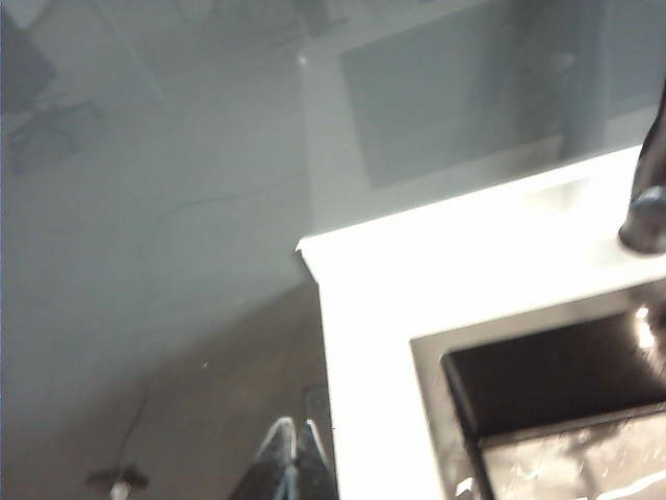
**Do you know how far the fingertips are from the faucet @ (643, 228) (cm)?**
About 43.7 centimetres.

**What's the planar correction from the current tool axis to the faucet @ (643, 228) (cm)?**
27.6 centimetres to the right, then 10.9 centimetres down.

